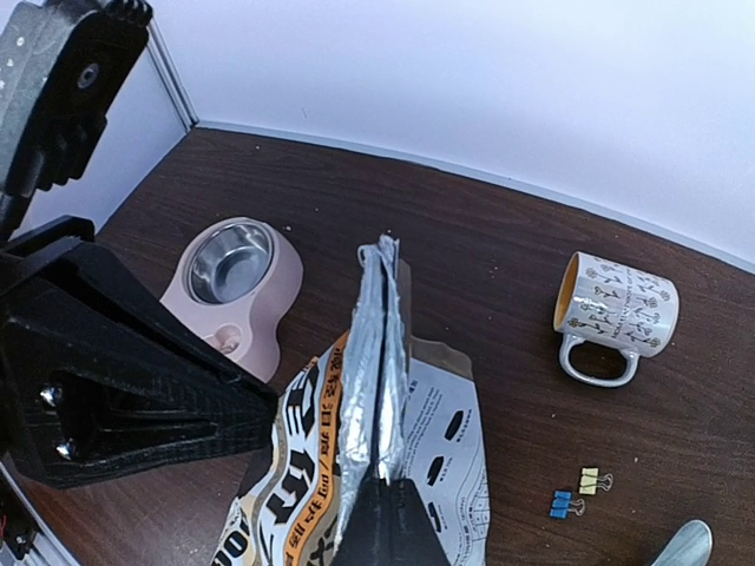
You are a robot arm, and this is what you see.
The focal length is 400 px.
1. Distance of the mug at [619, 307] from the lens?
33.8 cm.
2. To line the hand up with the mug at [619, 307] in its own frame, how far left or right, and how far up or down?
Right 22.5 cm / down 7.2 cm.
